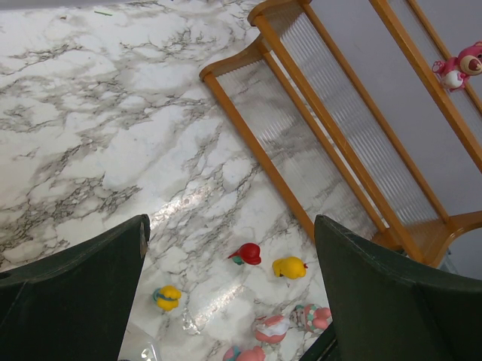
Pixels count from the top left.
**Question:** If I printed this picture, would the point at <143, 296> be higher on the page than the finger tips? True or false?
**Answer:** False.

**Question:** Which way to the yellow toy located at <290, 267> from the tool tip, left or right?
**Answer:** Hmm, right.

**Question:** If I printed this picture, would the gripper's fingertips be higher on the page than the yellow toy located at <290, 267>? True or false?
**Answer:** True.

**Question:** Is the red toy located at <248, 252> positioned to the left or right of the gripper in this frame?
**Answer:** Right for the red toy located at <248, 252>.

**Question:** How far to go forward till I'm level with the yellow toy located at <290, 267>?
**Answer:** 12.4 centimeters or so.

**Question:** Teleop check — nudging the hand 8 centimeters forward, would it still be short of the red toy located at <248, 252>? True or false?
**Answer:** true

